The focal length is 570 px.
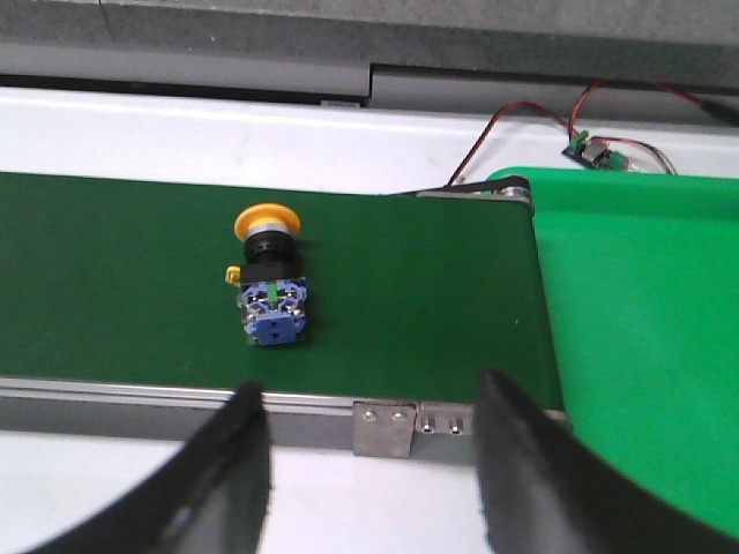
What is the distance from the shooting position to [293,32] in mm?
478

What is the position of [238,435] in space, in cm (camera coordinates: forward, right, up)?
(8.8, -2.0, -2.6)

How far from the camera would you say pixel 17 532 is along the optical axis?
12.05 inches

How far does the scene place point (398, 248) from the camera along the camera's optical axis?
355mm

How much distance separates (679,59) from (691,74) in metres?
0.020

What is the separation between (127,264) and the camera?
1.110 feet

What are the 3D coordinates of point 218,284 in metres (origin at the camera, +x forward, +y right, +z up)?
(0.333, -0.086, -0.012)

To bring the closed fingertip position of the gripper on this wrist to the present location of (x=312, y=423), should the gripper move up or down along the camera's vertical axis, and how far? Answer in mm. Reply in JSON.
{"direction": "down", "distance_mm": 55}

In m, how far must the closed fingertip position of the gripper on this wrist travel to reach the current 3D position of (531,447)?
0.041

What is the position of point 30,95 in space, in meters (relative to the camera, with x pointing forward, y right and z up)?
(0.534, -0.312, 0.157)

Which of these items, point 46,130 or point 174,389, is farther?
point 46,130

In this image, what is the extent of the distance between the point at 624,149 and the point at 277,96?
12.87 inches

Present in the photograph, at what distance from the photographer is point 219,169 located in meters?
0.488

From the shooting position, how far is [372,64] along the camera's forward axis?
1.712 feet

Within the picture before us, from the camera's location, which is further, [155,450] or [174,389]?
[155,450]

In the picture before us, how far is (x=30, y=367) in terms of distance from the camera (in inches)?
11.69

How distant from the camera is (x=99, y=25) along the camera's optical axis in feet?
1.572

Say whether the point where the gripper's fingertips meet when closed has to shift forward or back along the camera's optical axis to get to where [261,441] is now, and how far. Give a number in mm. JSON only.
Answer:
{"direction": "back", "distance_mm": 31}

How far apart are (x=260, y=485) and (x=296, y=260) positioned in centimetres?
26.9

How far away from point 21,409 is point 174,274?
0.356 ft

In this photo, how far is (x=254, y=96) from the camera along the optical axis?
55.3 centimetres

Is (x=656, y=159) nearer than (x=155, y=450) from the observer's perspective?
No

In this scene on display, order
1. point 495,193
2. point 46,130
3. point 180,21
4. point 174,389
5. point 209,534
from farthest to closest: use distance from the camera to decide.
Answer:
1. point 46,130
2. point 180,21
3. point 495,193
4. point 174,389
5. point 209,534

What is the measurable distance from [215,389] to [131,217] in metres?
0.135

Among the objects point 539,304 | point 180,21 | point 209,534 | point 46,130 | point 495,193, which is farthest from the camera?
point 46,130

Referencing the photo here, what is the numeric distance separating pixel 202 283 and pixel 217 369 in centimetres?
5.8

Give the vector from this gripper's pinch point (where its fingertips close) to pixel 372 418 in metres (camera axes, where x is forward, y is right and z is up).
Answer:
(0.182, 0.000, -0.049)
